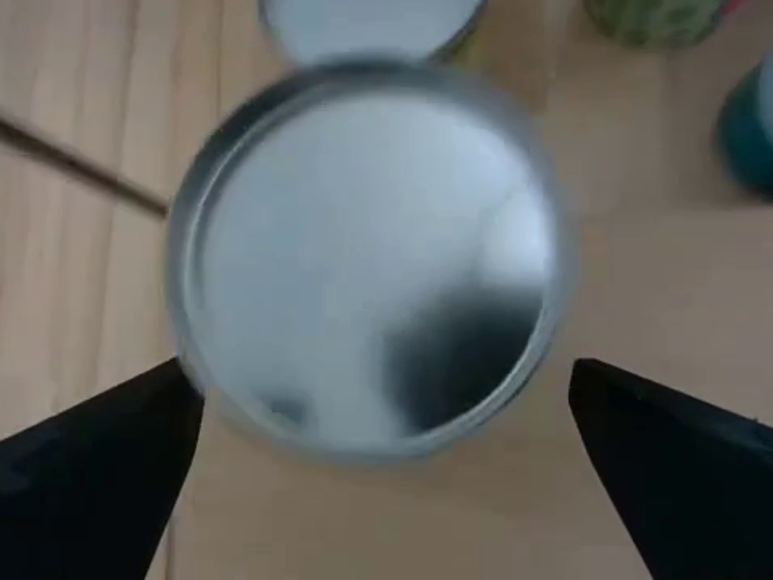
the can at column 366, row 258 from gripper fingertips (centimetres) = 4.1
